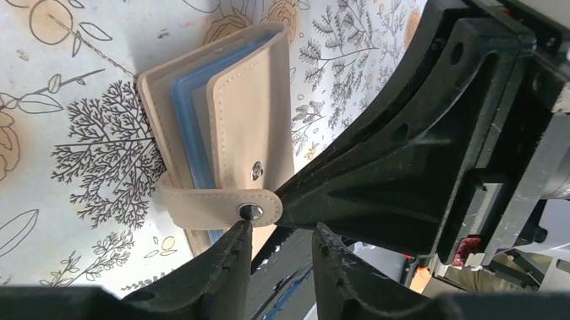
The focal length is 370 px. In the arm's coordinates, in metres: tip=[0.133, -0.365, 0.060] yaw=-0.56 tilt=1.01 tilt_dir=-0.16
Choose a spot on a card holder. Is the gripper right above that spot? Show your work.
Card holder: at (215, 94)
Where the gripper would land: (192, 192)
Gap right in the image ≈ -0.007 m (as if seen from straight overhead; perspective puts the point's pixel right of the landing spot)
Gap up in the image ≈ 0.054 m
Image right, in the arm's axes = (cos(yaw), sin(yaw)) = (cos(-0.56), sin(-0.56)) = (0.847, -0.531)
Image up, in the arm's axes = (-sin(yaw), cos(yaw)) = (0.531, 0.847)
Move = gap right · image right + gap up · image up = -0.007 · (0.847, -0.531) + 0.054 · (0.531, 0.847) = (0.023, 0.049) m
Goal = tip + move = (0.133, -0.365) + (0.023, 0.049) = (0.156, -0.316) m
Distance to move = √(0.023² + 0.049²) = 0.054 m
Lined up (within 0.02 m)? 0.054 ≥ 0.02, so no
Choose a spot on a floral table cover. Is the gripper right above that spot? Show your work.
Floral table cover: at (47, 217)
Where the gripper would land: (192, 192)
Gap right in the image ≈ -0.060 m
Gap up in the image ≈ 0.020 m (as if seen from straight overhead; perspective puts the point's pixel below the landing spot)
Image right, in the arm's axes = (cos(yaw), sin(yaw)) = (cos(-0.56), sin(-0.56)) = (0.847, -0.531)
Image up, in the arm's axes = (-sin(yaw), cos(yaw)) = (0.531, 0.847)
Move = gap right · image right + gap up · image up = -0.060 · (0.847, -0.531) + 0.020 · (0.531, 0.847) = (-0.040, 0.049) m
Goal = tip + move = (0.133, -0.365) + (-0.040, 0.049) = (0.093, -0.316) m
Distance to move = √((-0.040)² + 0.049²) = 0.063 m
Lined up (within 0.02 m)? 0.063 ≥ 0.02, so no
